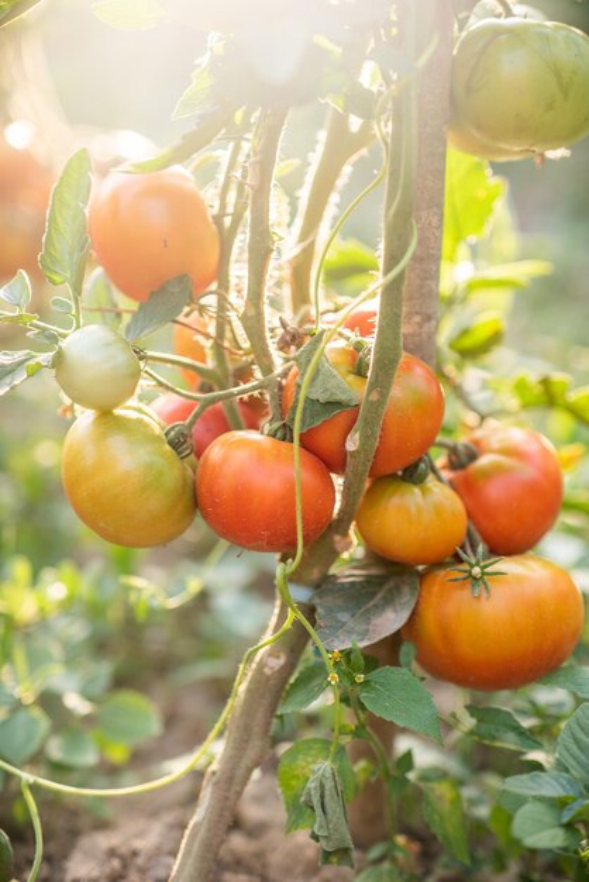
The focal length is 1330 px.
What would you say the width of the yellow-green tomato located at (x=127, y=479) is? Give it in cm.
7.1 centimeters
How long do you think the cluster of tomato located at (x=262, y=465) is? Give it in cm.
27.8 centimeters
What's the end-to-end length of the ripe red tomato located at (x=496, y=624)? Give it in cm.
8.8 centimeters
